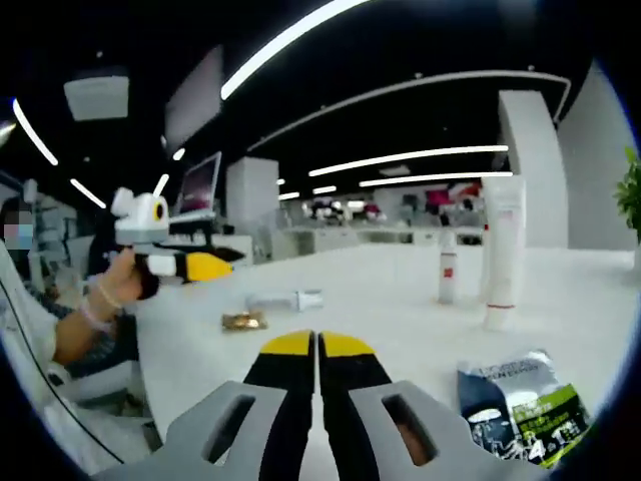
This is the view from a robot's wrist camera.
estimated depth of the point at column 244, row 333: 247 millimeters
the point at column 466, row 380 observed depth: 114 millimeters
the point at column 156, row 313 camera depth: 274 millimeters
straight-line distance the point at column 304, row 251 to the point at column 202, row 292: 3579 millimeters
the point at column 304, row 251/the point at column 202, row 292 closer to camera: The point at column 202, row 292
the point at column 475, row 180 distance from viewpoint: 3855 millimeters
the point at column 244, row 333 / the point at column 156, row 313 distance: 187 millimeters
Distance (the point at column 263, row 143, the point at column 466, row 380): 4602 millimeters
